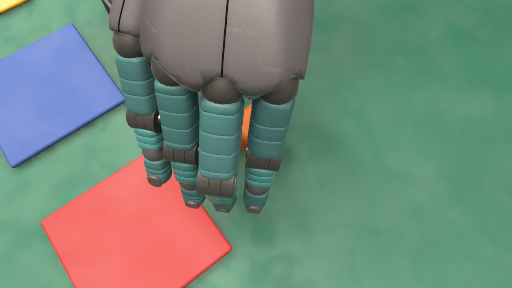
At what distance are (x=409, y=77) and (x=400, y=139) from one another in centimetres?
6.1

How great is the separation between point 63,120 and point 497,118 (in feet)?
1.168

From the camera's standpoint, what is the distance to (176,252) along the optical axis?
0.799 feet

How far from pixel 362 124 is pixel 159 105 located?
0.195 meters

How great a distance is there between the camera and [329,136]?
28.4 cm

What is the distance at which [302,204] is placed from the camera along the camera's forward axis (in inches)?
10.34

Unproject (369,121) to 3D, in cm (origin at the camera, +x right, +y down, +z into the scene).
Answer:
(9.4, -1.9, 28.9)

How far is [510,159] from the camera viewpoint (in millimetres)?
278

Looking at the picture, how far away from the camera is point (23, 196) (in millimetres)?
262

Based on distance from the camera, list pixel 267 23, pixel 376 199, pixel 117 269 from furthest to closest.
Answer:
pixel 376 199, pixel 117 269, pixel 267 23

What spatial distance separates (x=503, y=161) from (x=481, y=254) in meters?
0.079

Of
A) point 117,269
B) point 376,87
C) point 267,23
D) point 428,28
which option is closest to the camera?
point 267,23

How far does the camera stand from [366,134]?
28.5cm

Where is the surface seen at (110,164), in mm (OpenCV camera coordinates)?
(-113, 16, 272)

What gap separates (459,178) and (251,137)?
0.666 ft

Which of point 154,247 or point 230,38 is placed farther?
point 154,247

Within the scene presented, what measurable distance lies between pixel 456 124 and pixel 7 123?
364 millimetres

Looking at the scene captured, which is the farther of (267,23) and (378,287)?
(378,287)

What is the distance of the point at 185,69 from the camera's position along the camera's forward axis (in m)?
0.124

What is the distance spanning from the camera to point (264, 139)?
147mm

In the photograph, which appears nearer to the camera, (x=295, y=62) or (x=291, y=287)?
(x=295, y=62)

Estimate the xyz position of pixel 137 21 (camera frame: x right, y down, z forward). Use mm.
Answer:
(-43, -45, 128)

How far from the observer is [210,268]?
245 millimetres
